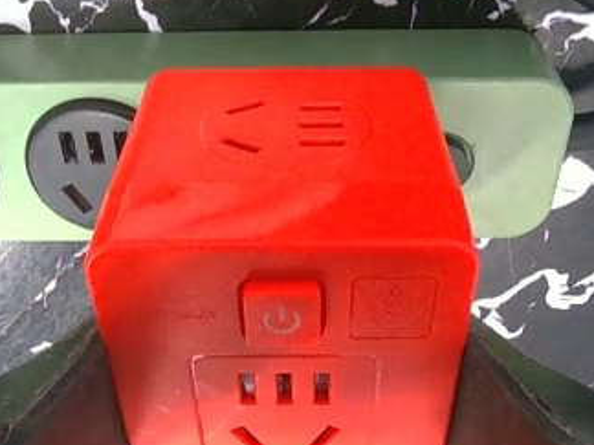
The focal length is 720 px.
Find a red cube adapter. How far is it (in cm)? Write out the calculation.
Position in the image: (285, 262)
Opposite edges: (88, 273), (475, 273)
Size in pixels = 475 - 88 = 387 px
Actual size ≈ 5.8 cm
Distance = focal length * actual size / size in pixels = 720 * 5.8 / 387 = 10.8 cm
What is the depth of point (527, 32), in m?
0.18
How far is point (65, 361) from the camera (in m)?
0.10
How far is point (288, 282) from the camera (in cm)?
10.9
